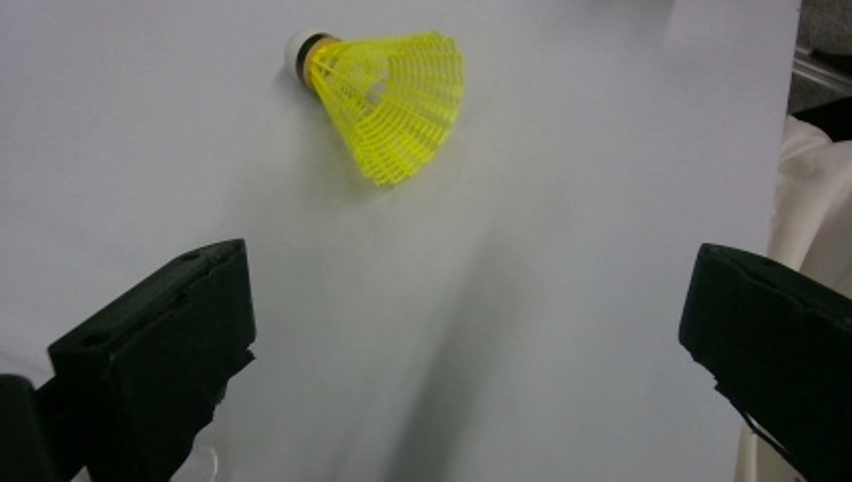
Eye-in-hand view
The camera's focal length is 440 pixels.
5 inches of clearance, enough for the shuttlecock? (Y/N)
=> Y.
Distance of the shuttlecock from the lens (inches)?
=> Roughly 8.1 inches.
